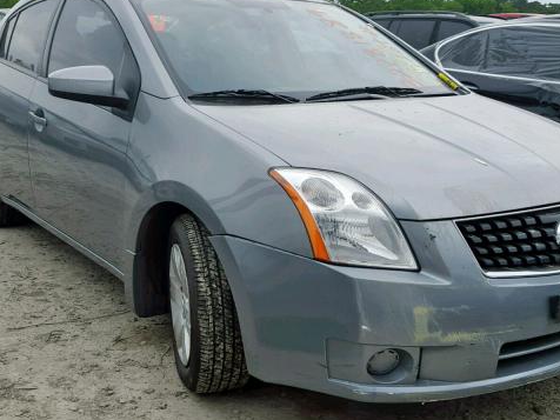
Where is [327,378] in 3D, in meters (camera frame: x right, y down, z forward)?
(0.15, 0.52, 2.52)

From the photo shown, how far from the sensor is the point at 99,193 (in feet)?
11.6

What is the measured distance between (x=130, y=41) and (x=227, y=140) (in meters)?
0.94

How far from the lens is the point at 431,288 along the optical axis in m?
2.41

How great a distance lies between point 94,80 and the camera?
3.34 metres

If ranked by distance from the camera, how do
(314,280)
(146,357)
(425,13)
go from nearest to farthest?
(314,280)
(146,357)
(425,13)

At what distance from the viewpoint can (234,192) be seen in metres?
2.69

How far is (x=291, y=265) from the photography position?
8.20ft

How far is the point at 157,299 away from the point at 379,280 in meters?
1.24

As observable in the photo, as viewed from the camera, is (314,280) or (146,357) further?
(146,357)

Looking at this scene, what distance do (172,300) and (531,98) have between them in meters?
3.75

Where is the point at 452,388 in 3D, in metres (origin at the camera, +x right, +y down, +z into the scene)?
(0.52, 0.54, 2.49)

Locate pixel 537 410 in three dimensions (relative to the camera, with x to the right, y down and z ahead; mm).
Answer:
(954, 743, 3045)

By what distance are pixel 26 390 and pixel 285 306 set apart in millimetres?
1211

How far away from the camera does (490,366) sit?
2.52m

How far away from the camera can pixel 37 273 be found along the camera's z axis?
450 cm

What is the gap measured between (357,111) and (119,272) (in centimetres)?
121

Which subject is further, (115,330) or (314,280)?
(115,330)

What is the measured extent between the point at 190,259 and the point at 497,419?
125 cm

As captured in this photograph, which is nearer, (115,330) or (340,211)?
(340,211)

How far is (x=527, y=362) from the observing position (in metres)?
2.64

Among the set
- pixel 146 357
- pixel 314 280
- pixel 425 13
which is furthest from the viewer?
pixel 425 13

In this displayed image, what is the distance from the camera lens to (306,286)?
8.11 ft
